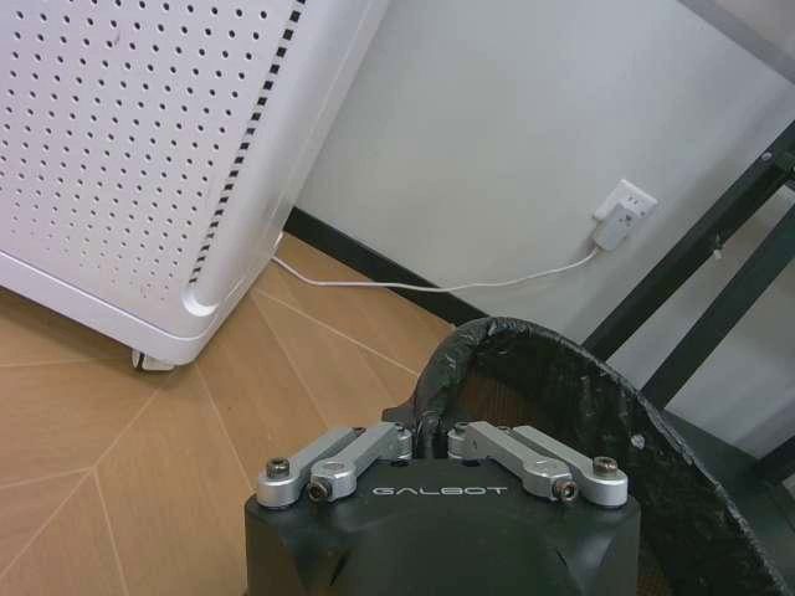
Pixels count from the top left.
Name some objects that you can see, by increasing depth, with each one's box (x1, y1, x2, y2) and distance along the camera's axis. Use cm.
- black trash bag: [384, 318, 791, 596]; 28.1 cm
- white air purifier: [0, 0, 388, 368]; 42.9 cm
- black metal frame: [584, 123, 795, 483]; 73.3 cm
- white wall outlet: [594, 179, 658, 221]; 91.1 cm
- white power plug: [593, 180, 657, 251]; 91.6 cm

